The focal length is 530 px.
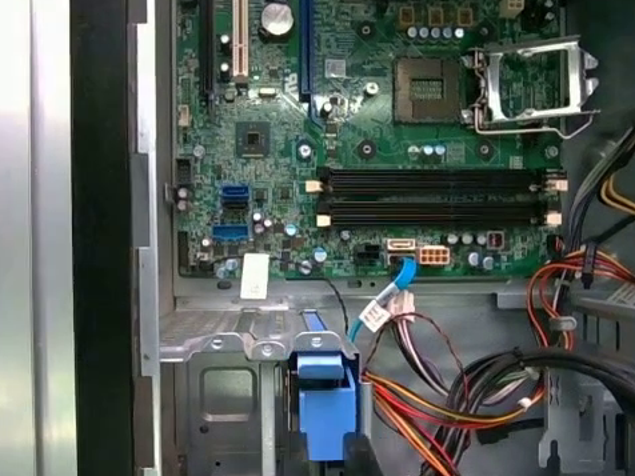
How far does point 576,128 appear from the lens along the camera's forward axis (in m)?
0.330

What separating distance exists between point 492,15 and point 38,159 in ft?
1.007

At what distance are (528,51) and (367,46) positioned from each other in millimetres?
99

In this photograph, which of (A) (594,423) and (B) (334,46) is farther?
(B) (334,46)

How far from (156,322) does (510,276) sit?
24.6 centimetres

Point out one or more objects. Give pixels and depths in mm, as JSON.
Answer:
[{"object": "disk", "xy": [320, 403], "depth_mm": 191}, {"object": "motherboard", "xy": [371, 87], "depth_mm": 334}]

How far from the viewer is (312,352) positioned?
0.194 metres

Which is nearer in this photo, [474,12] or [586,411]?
[586,411]

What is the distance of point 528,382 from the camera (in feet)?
1.049

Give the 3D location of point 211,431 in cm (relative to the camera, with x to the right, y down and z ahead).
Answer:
(-7.0, 12.8, 34.1)

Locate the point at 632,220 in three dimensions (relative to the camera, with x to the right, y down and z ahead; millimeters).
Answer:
(209, -11, 358)

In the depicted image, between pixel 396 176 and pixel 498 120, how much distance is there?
7.2 cm

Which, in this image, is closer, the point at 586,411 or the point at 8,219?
the point at 586,411

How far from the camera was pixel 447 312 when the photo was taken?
1.150 ft

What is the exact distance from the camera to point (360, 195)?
1.091 feet

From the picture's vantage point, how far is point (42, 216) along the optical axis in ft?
1.102

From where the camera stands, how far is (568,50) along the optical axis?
0.327 meters

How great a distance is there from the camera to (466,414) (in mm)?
277
